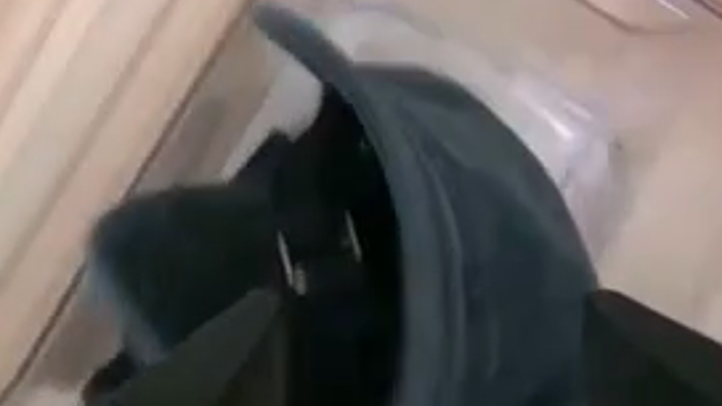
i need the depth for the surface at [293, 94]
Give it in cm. 35.2 centimetres.
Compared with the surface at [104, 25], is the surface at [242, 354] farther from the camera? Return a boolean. False
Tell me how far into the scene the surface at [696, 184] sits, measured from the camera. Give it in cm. 36.5 centimetres.
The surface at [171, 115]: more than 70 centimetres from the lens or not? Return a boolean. False
